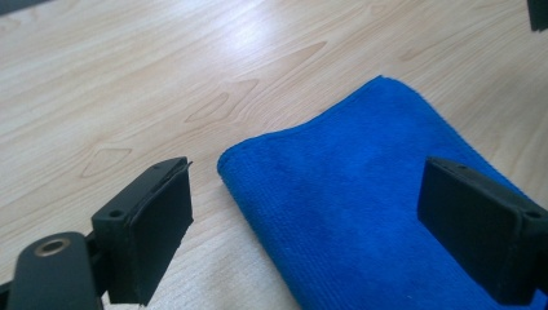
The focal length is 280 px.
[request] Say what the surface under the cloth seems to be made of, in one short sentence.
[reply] It seems to be made of light wood or a wood-look laminate.
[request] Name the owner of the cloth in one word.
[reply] Unknown
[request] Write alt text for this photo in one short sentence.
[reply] A blue cloth lies on a pale wood-grain surface between two black gripper fingers.
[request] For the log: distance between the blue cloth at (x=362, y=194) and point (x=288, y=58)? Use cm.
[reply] 12.3 cm
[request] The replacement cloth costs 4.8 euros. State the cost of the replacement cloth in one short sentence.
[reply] The replacement cloth costs 4.8 euros.
